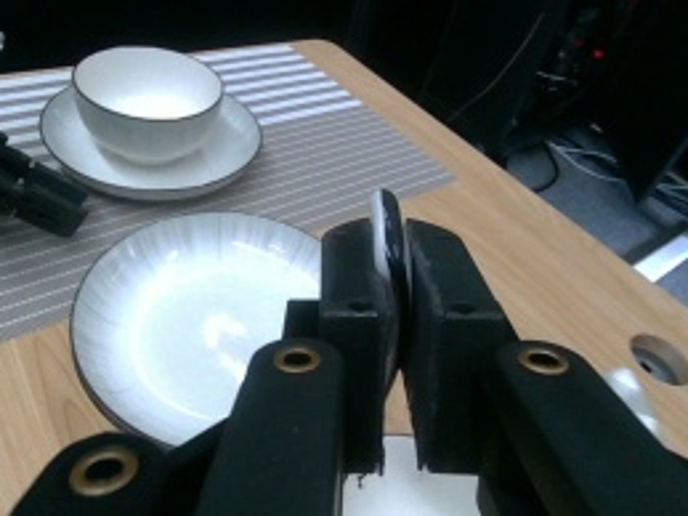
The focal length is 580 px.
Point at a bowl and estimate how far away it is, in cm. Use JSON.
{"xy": [147, 91], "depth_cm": 49.8}
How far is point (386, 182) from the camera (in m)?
0.552
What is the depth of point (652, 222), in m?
1.837
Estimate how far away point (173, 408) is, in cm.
32.3
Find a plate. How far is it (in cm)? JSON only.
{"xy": [81, 158], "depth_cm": 46.5}
